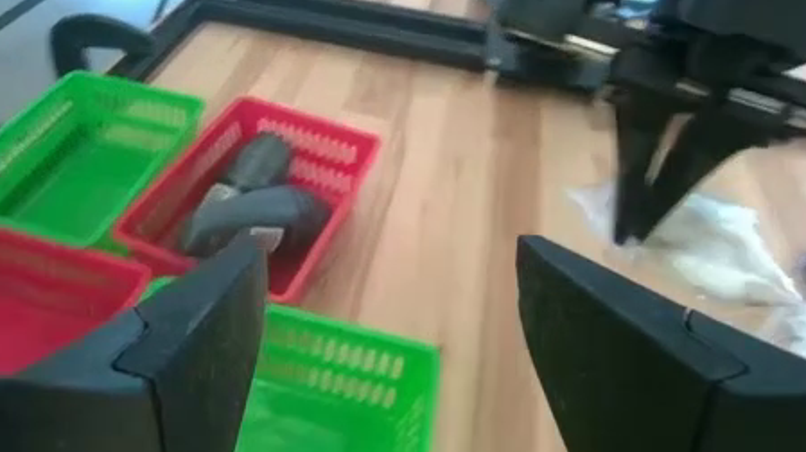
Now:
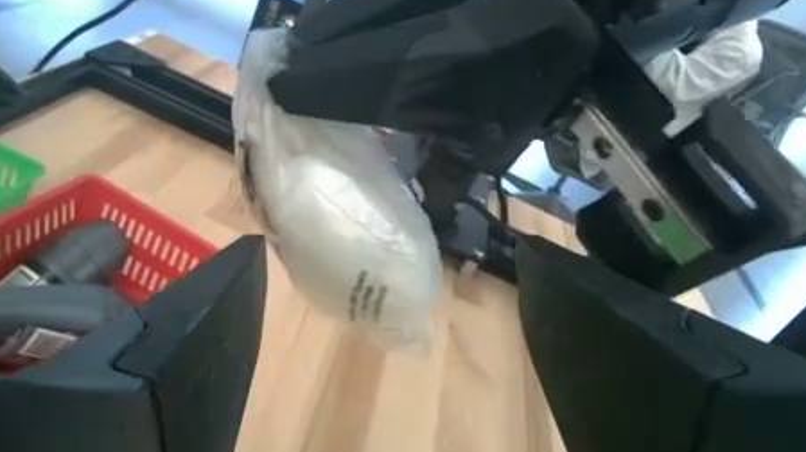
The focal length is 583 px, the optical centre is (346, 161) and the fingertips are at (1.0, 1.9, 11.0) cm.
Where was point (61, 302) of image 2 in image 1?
[260, 204]
